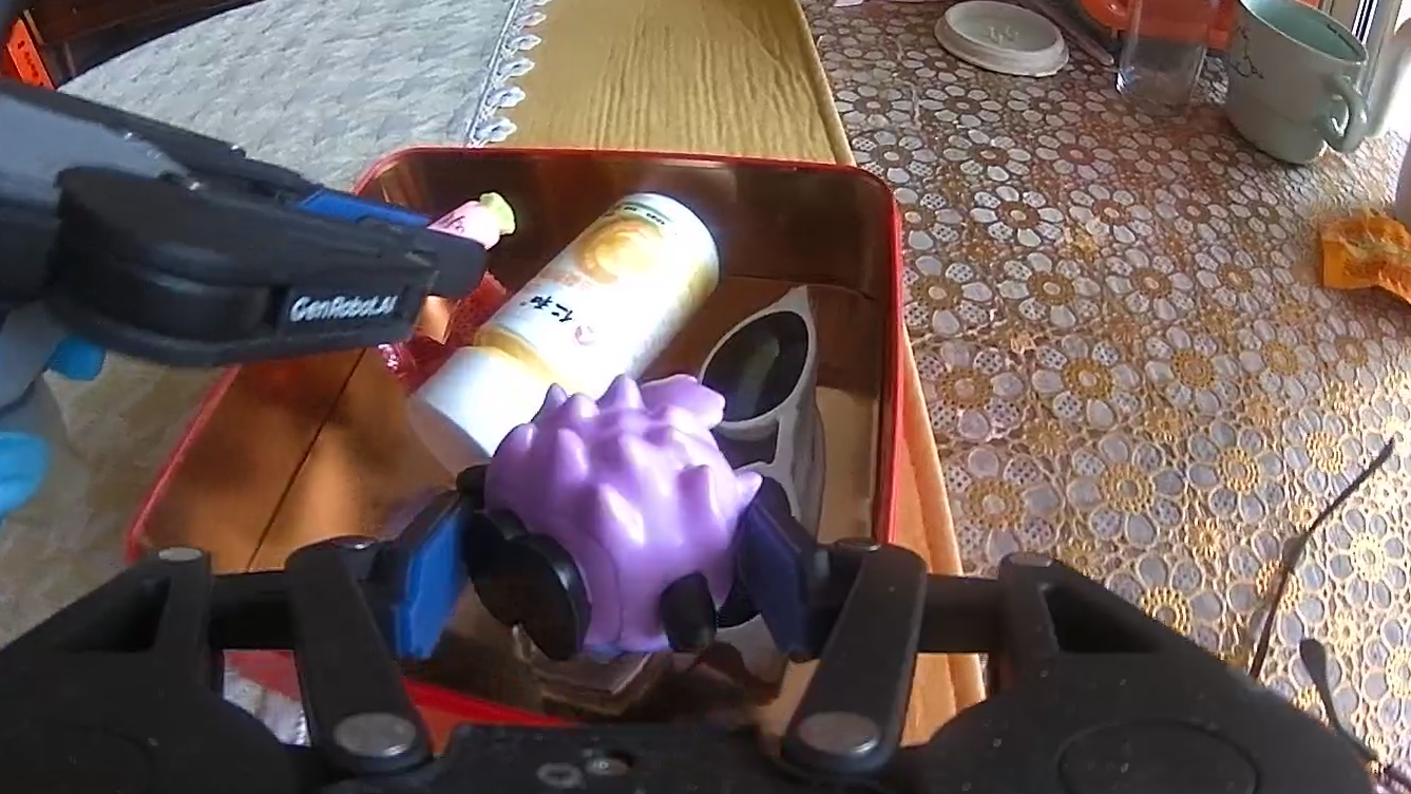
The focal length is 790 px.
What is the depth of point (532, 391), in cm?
20.9
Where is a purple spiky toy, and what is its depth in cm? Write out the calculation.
Location: (623, 492)
Edges: (492, 518), (741, 513)
Size in the image = √((741 - 492)² + (518 - 513)²) = 249 px
Real size ≈ 4.0 cm
Distance = focal length · real size / size in the image = 790 · 4.0 / 249 = 12.7 cm
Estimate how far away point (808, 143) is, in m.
0.35
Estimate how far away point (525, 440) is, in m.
0.13
